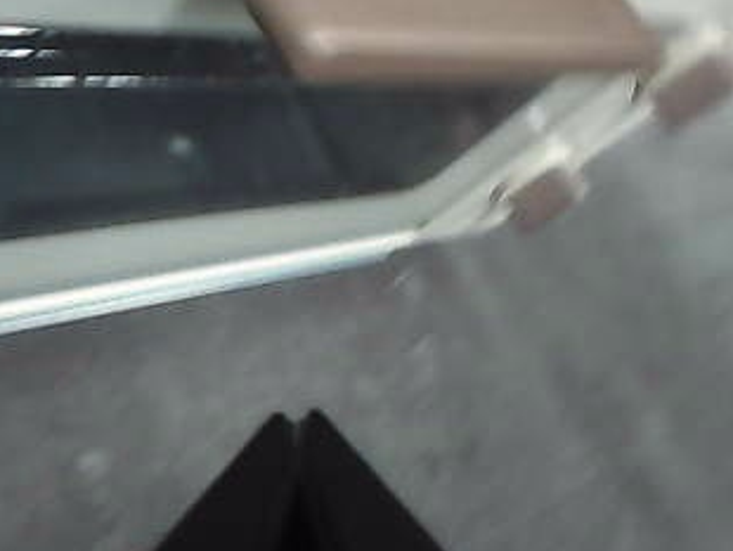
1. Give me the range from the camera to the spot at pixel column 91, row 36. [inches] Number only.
7.8
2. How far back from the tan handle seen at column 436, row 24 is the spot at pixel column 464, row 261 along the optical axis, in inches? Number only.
12.7
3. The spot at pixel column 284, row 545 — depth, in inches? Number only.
4.1
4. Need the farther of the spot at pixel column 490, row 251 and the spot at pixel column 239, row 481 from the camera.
spot at pixel column 490, row 251
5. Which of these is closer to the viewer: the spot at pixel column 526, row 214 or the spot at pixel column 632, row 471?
spot at pixel column 526, row 214
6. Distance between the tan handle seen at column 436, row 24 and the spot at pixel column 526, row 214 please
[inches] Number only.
9.7
